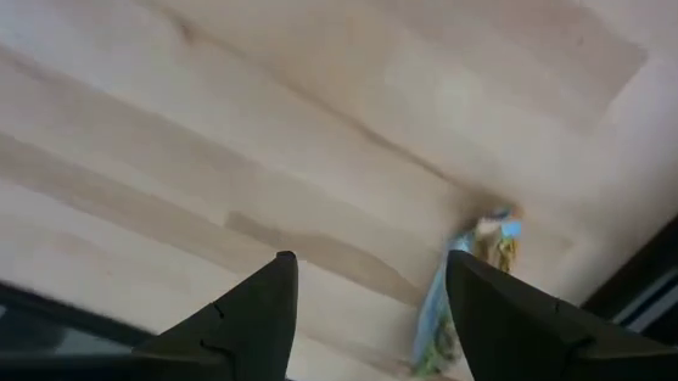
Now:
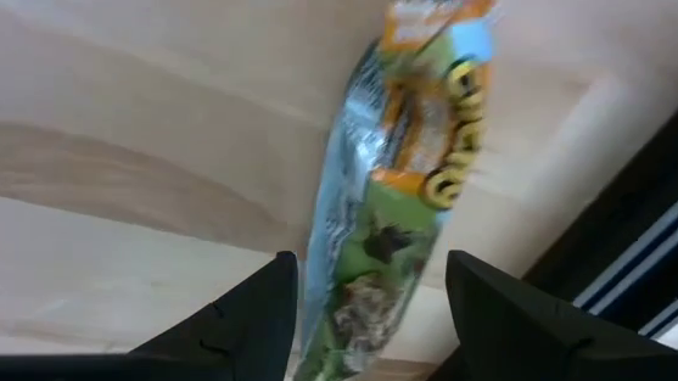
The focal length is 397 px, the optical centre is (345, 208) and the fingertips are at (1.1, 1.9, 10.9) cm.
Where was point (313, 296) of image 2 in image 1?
[424, 330]
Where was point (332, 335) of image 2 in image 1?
[435, 349]
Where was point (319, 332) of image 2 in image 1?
[426, 350]
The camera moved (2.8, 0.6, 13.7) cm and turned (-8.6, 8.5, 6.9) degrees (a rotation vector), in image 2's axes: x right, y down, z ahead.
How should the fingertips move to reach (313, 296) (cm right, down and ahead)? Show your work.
In image 1: (424, 330)
Lens distortion: small
Corrected for the turn = (424, 330) rotated by (8.6, -8.5, -6.9) degrees = (372, 259)
Parallax in x = 372 - 313 = 59 px
Pixels from centre = 372 - 345 = 27 px
Depth = (focal length * move right - pixels from centre * move ahead) / parallax = (397 * 2.8 - 27 * 13.7) / 59 = (1111.6 - 369.9) / 59 = 741.7 / 59 = 12.6 cm
Right of the camera = (x - centre x) * depth / focal length = (313 - 345) * 12.6 / 397 = -1.0 cm
Down from the camera = (y - centre y) * depth / focal length = (296 - 208) * 12.6 / 397 = 2.8 cm
Offset = (right, down, depth) - fingertips = (-1.0, 2.8, 12.6) - (1.1, 1.9, 10.9) = (-2.1, 0.9, 1.7) cm
Would closing now pinch that exact spot? maybe
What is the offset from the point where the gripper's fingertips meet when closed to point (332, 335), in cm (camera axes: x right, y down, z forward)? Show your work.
In image 1: (435, 349)
Lens distortion: small
Corrected for the turn = (435, 349) rotated by (8.6, -8.5, -6.9) degrees = (384, 275)
Parallax in y = 275 - 335 = -60 px
Pixels from centre = 275 - 208 = 67 px
Depth = (focal length * move down - pixels from centre * move ahead) / parallax = (397 * 0.6 - 67 * 13.7) / (-60) = (238.2 - 917.9) / (-60) = -679.7 / (-60) = 11.3 cm
Right of the camera = (x - centre x) * depth / focal length = (332 - 345) * 11.3 / 397 = -0.4 cm
Down from the camera = (y - centre y) * depth / focal length = (335 - 208) * 11.3 / 397 = 3.6 cm
Offset = (right, down, depth) - fingertips = (-0.4, 3.6, 11.3) - (1.1, 1.9, 10.9) = (-1.5, 1.7, 0.4) cm
Would closing now pinch that exact spot? no
